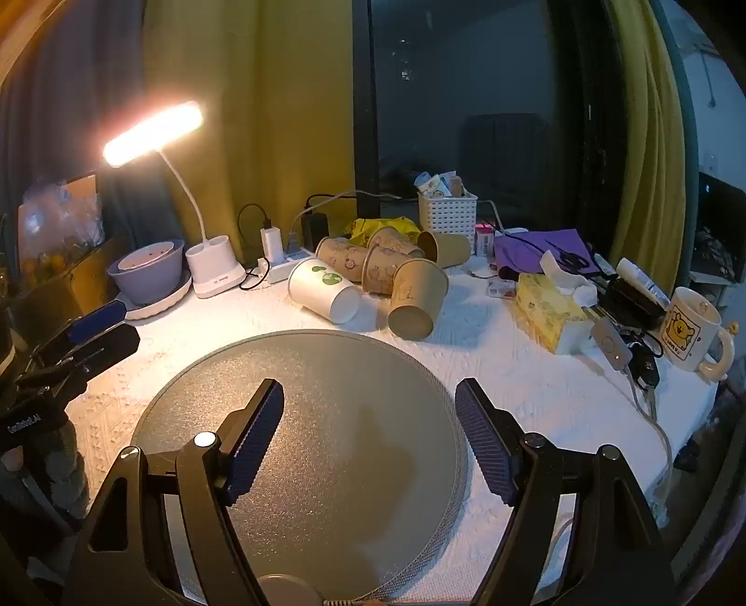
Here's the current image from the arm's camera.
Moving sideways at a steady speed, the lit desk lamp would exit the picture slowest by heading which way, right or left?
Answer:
right
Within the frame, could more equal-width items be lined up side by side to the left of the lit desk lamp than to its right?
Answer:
no
